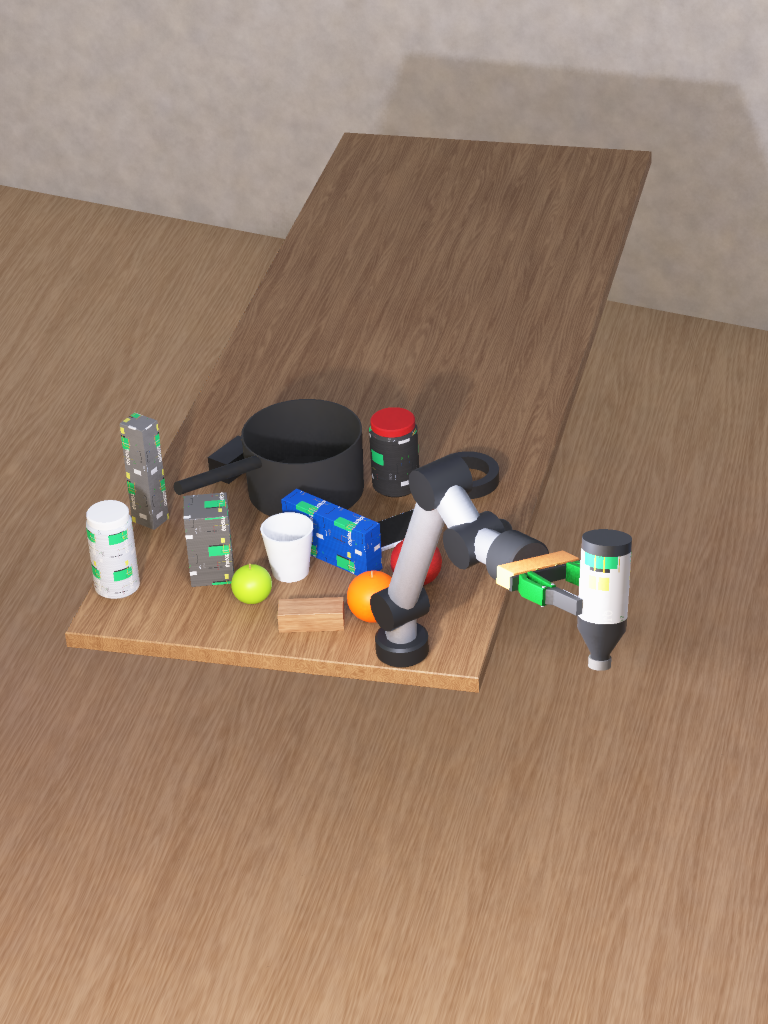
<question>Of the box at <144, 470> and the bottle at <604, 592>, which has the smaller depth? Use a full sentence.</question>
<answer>In the depth comparison of the box at <144, 470> and the bottle at <604, 592>, the closer one is the bottle.</answer>
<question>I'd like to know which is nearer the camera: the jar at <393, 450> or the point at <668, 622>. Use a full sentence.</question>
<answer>Of the jar at <393, 450> and the point at <668, 622>, the lower depth value goes to the jar at <393, 450>.</answer>
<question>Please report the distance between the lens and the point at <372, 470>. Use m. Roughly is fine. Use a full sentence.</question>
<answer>The distance from the camera to the point at <372, 470> comes out to 4.1 meters.</answer>
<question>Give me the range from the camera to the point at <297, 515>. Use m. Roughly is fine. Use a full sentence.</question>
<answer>The distance between the lens and the point at <297, 515> is 3.9 meters.</answer>
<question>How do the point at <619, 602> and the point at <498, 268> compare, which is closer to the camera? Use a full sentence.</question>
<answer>Of the point at <619, 602> and the point at <498, 268>, the shallower in depth is the point at <619, 602>.</answer>
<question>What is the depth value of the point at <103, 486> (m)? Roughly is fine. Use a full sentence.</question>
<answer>The camera is separated from the point at <103, 486> by 5.7 meters.</answer>
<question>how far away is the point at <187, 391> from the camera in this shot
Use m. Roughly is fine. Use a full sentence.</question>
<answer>From the lens, the point at <187, 391> is about 6.1 meters away.</answer>
